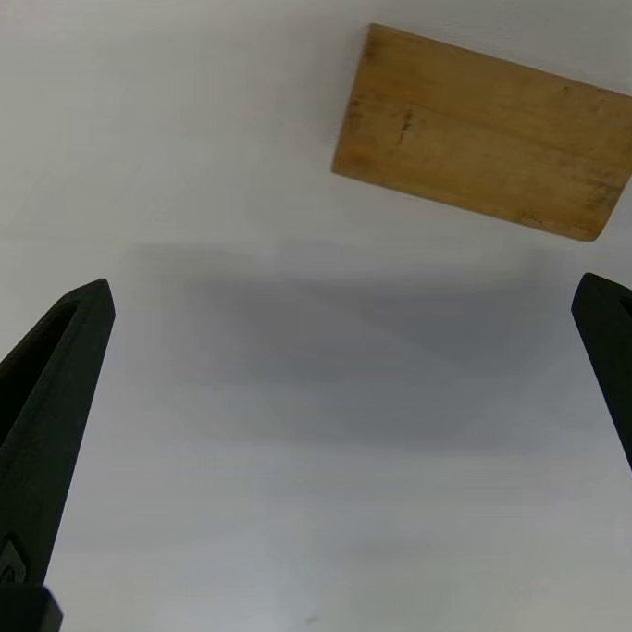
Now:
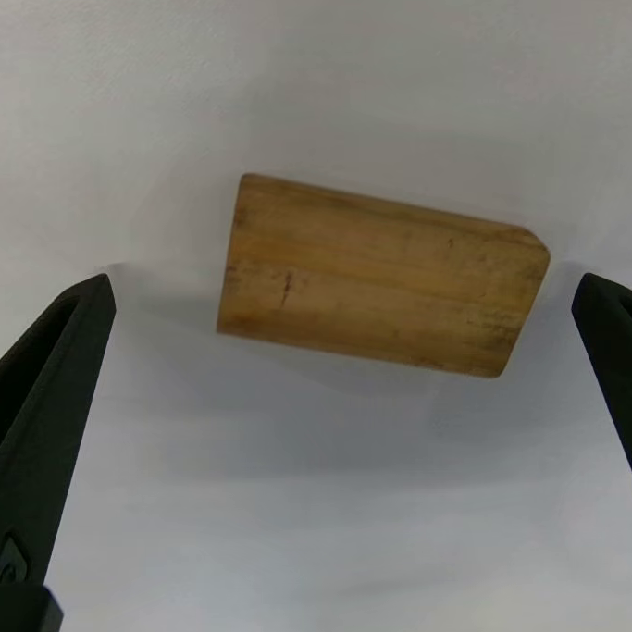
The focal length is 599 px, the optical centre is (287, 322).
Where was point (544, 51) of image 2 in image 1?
out of view
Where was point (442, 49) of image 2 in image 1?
out of view
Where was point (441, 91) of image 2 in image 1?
out of view
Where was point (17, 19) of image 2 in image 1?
out of view
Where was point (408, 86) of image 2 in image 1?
out of view
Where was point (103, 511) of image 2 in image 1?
[176, 381]
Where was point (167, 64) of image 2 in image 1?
out of view
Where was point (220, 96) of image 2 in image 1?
out of view
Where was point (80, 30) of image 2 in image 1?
out of view
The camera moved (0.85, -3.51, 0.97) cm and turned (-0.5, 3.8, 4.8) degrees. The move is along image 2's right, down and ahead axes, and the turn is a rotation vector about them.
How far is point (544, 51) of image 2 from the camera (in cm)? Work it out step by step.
Match in image 1: out of view, so can't triangulate
Depth ≈ 12.5 cm
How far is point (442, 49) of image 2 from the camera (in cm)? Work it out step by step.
Match in image 1: out of view, so can't triangulate
Depth ≈ 12.4 cm
